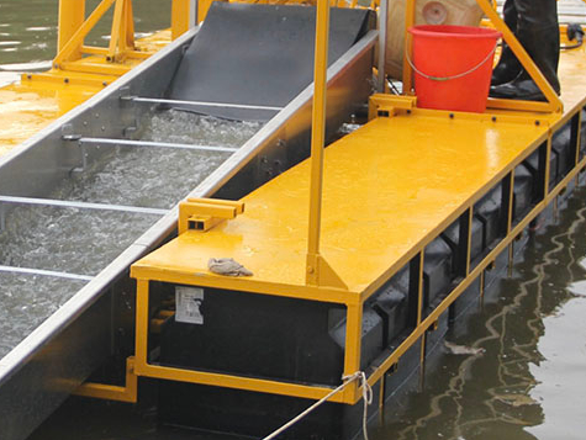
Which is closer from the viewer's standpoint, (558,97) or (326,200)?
(326,200)

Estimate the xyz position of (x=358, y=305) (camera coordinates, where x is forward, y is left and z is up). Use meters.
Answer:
(4.46, -0.22, -0.28)

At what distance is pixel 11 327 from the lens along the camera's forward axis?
5015 millimetres

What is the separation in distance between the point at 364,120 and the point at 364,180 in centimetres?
159

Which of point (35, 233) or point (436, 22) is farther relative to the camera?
point (436, 22)

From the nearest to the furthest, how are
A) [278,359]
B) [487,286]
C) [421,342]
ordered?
[278,359] < [421,342] < [487,286]

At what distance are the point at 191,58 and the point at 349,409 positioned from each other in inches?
119

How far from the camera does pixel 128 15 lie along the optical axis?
342 inches

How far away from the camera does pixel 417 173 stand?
19.4 ft

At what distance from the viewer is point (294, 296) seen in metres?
4.54

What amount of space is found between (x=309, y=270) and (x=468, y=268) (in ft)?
4.75

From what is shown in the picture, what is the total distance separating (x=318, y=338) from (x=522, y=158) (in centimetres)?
212

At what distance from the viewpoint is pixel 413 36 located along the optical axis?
7193 millimetres

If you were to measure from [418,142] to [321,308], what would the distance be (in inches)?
80.7

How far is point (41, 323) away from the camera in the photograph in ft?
16.4

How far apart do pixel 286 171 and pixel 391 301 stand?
113cm

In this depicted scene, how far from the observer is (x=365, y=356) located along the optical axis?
4757 millimetres

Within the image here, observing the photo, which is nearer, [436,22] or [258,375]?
[258,375]

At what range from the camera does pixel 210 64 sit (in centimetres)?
726

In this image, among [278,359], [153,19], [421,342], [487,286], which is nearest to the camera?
[278,359]

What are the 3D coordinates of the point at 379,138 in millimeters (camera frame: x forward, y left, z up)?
(6502, -418, 394)

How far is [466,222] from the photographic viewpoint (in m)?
5.65

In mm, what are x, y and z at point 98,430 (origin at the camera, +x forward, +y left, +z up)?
(4981, 711, -770)
